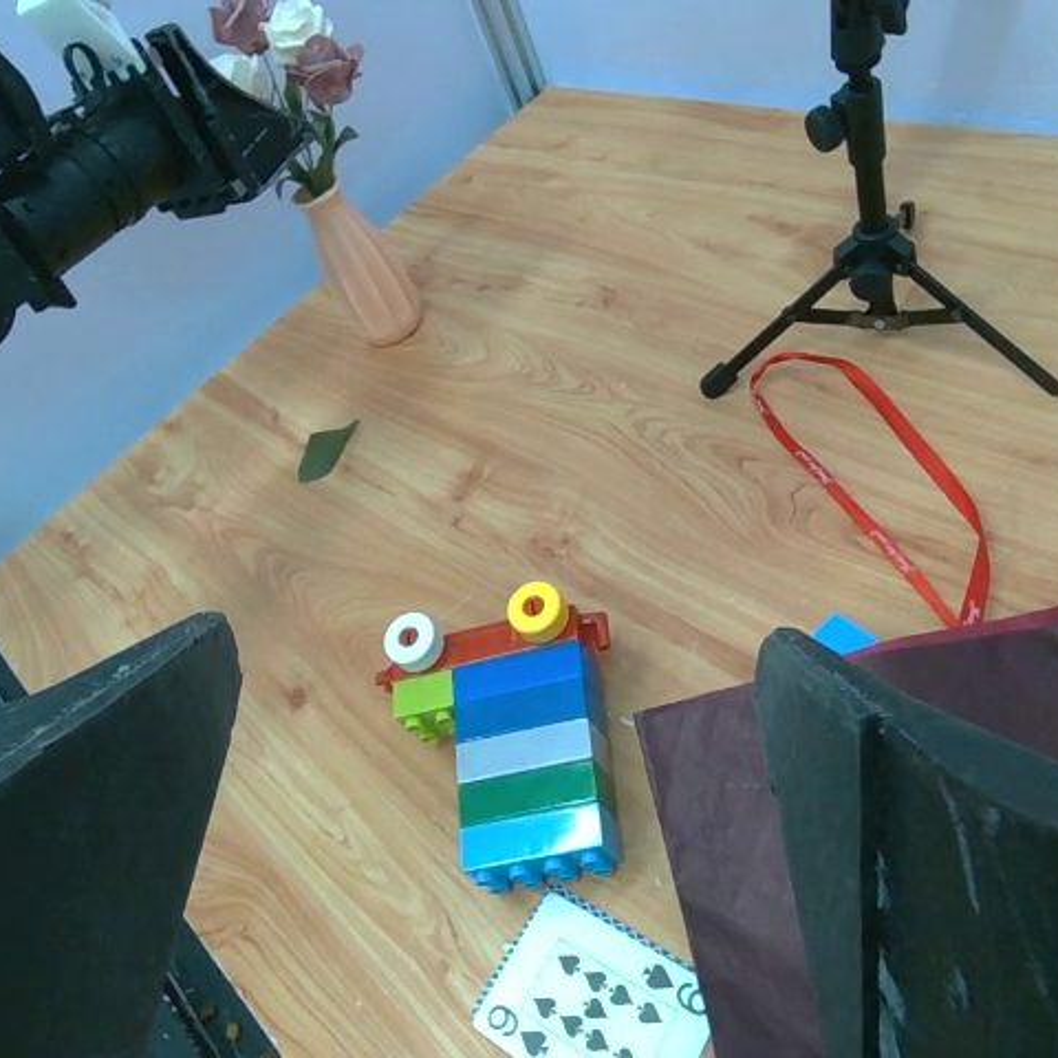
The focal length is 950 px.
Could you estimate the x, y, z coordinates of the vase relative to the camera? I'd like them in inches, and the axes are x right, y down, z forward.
[-4.7, -7.1, 27.1]

